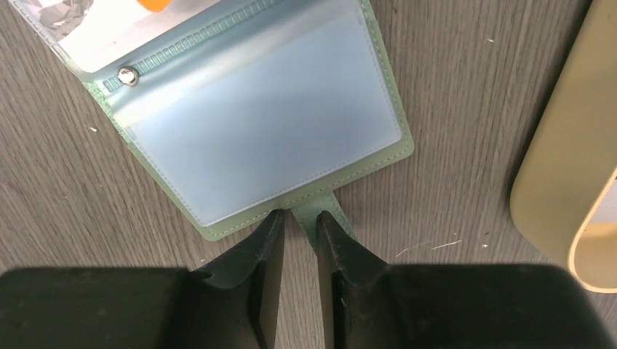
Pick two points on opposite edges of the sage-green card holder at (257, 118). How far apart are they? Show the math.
True size ≈ 10.4 cm
Opposite edges: (126, 141), (388, 62)
Apparent size = √((388 - 126)² + (141 - 62)²) = 274 px
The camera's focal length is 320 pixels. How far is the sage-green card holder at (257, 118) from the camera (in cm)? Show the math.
Depth = focal length · true size / apparent size = 320 · 10.4 / 274 = 12.1 cm
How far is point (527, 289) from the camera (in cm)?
3.2
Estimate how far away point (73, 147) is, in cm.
12.3
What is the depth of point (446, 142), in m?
0.146
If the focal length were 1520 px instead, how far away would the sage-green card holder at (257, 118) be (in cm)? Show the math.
Depth = focal length · true size / apparent size = 1520 · 10.4 / 274 = 57.7 cm
